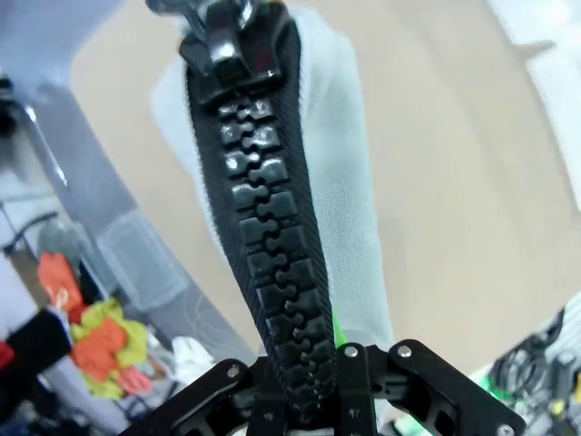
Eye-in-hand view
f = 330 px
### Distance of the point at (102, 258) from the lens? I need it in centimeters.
~133.0 cm

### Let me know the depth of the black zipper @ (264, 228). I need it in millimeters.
~73 mm

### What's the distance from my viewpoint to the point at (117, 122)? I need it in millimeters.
~299 mm

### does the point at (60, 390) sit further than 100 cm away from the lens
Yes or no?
yes

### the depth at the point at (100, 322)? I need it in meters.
~1.185 m

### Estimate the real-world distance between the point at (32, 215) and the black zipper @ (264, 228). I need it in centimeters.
~184.6 cm

